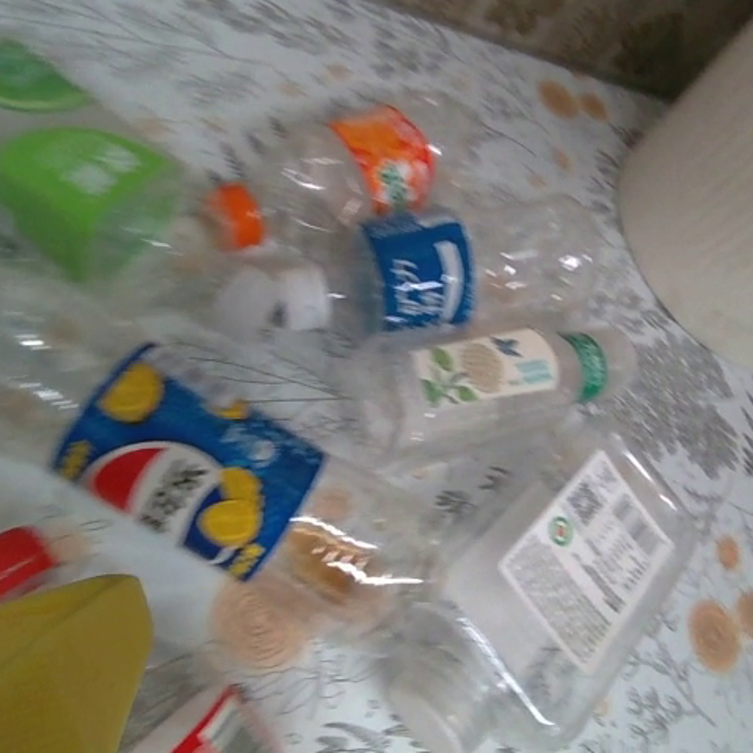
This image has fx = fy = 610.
Looking from the camera, on which side of the orange-labelled bottle seen at column 380, row 157 would you find the blue-and-yellow-labelled bottle seen at column 185, row 471, left or right? -> left
To move the green-labelled bottle seen at column 82, row 196 onto the spot of the blue-labelled bottle seen at column 416, row 270 by the shortest path, which way does it go in the image, left or right? -> right
To slide the blue-and-yellow-labelled bottle seen at column 185, row 471 to the nearest side edge of the photo, which way should it move, right or left? -> left
Suppose something hits the green-labelled bottle seen at column 82, row 196 on the side opposite the orange-labelled bottle seen at column 380, row 157. Does the green-labelled bottle seen at column 82, row 196 move right or left in the image? -> right
If something moved straight from the lens to each object at the same pace, which trip, to the blue-and-yellow-labelled bottle seen at column 185, row 471 or the orange-labelled bottle seen at column 380, row 157, would be quicker? -> the blue-and-yellow-labelled bottle
A hand reaching in from which edge of the photo is more likely to knock the green-capped bottle seen at column 490, row 377, right or left? -> right
